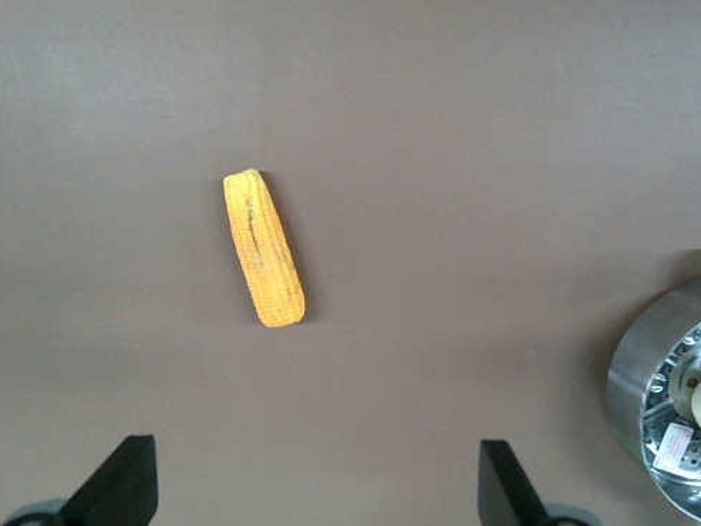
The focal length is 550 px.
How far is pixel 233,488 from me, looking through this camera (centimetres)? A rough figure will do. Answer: 61cm
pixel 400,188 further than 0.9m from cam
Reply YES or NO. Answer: NO
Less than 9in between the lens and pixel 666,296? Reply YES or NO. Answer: NO
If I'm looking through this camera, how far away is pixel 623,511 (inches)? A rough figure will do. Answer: 24in
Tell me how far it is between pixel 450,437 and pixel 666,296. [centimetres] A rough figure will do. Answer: 27cm
